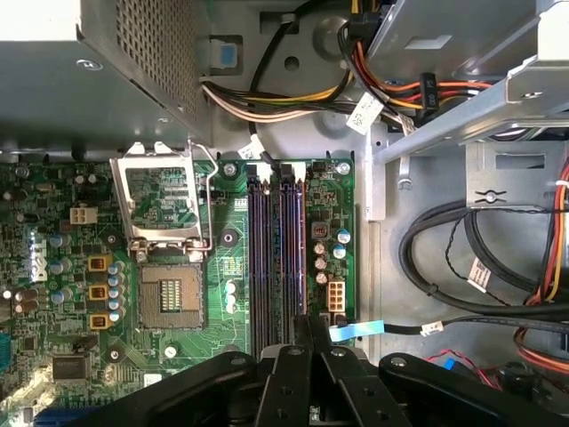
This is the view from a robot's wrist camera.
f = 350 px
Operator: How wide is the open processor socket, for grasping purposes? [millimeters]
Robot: 40
